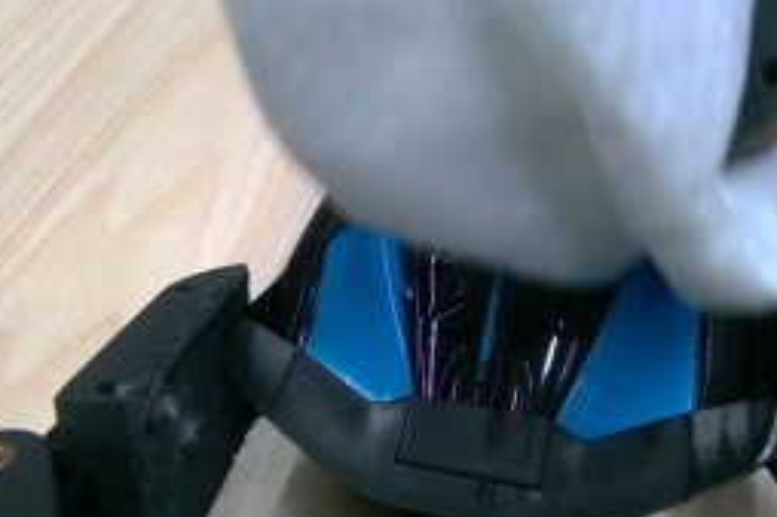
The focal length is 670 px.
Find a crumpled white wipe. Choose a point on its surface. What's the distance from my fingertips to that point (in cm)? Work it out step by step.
Where the fingertips would meet: at (488, 307), depth ≈ 11.4 cm
Crumpled white wipe: at (503, 65), depth ≈ 6.1 cm
Forward = object depth − fingertip depth = 6.1 − 11.4 = -5.3 cm
Right of the fingertips ≈ -0.3 cm
Down from the fingertips ≈ -2.6 cm
Straight-line distance = √(forward² + right² + down²) = √((-5.3)² + (-0.3)² + (-2.6)²) = 5.9 cm
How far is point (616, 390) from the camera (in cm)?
7.2
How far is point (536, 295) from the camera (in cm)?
7.9
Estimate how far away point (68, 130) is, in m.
0.162
